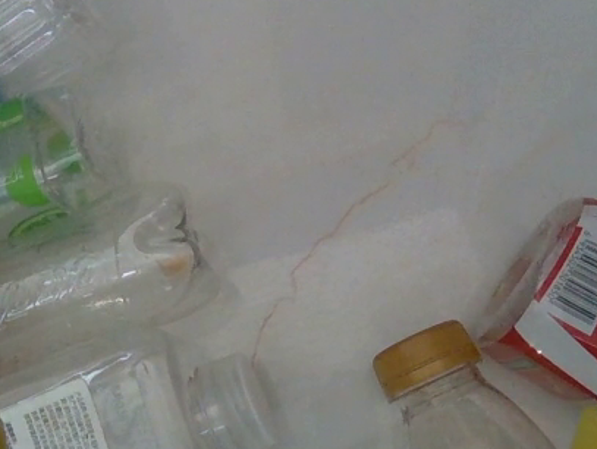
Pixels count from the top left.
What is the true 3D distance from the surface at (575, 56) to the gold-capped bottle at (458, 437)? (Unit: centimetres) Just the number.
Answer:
19.9
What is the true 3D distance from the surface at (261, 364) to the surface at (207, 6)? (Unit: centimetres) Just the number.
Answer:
19.7
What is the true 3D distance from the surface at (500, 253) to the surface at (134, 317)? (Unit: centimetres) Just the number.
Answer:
16.6
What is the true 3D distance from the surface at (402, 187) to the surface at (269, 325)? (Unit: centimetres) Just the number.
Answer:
9.2
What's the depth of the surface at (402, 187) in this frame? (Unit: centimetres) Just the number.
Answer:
28.1
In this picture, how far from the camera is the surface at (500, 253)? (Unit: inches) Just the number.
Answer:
10.6
